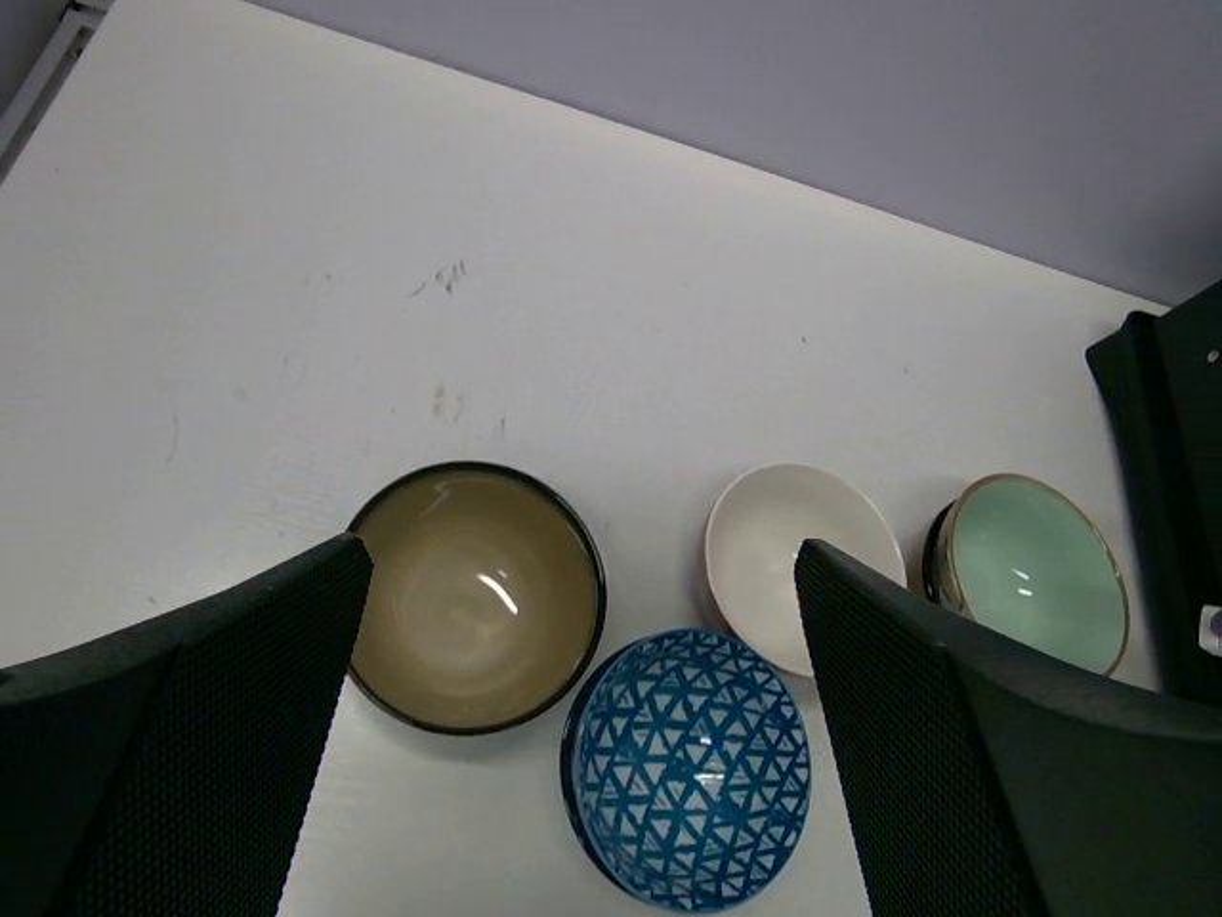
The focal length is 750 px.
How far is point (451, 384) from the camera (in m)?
0.438
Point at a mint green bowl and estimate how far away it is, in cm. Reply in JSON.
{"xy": [1024, 564], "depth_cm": 44.6}
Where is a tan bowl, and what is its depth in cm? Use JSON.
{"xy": [485, 606], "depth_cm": 38.2}
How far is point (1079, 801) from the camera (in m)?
0.059
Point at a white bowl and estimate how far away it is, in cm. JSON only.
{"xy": [774, 507], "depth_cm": 42.9}
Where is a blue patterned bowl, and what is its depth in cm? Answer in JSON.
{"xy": [684, 755], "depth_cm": 37.5}
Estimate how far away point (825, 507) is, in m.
0.424
